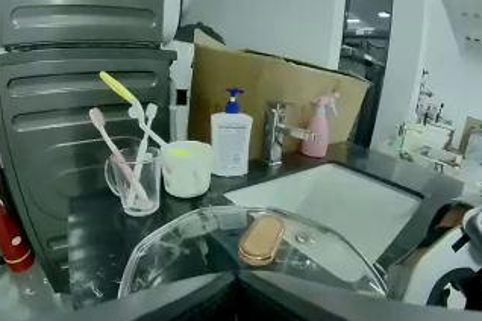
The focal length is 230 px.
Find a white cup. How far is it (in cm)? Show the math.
Position in the image: (187, 161)
Endpoints: (162, 169), (211, 169)
Span in pixels = 211 − 162 = 49 px
True span ≈ 9.0 cm
Depth = focal length × true span / span in pixels = 230 × 9.0 / 49 = 42.2 cm
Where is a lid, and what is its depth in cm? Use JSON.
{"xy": [217, 239], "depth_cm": 32.2}
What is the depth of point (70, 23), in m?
0.466
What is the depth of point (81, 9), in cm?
46.7
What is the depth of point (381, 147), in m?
1.240
